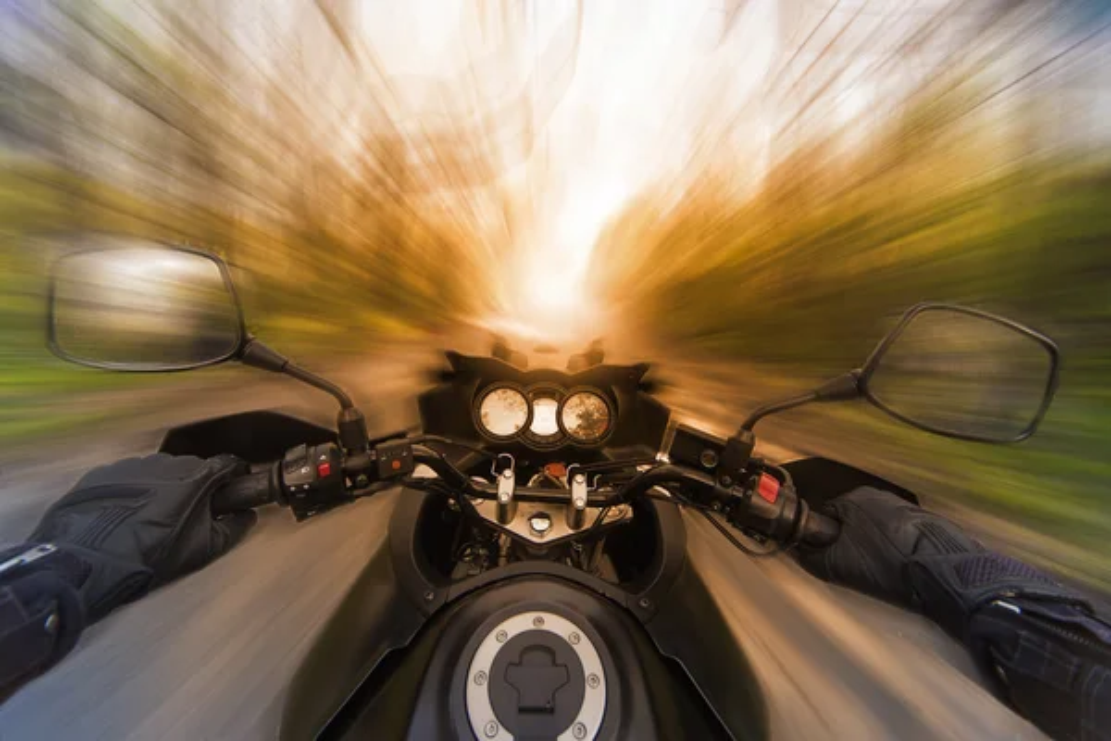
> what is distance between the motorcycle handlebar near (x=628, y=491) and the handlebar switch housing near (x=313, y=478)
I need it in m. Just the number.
0.287
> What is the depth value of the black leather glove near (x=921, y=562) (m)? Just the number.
0.470
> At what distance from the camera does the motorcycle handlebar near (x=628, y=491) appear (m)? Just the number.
0.555
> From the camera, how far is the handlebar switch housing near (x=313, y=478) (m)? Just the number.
0.511
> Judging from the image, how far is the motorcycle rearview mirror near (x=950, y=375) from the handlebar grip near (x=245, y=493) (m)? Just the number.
0.655
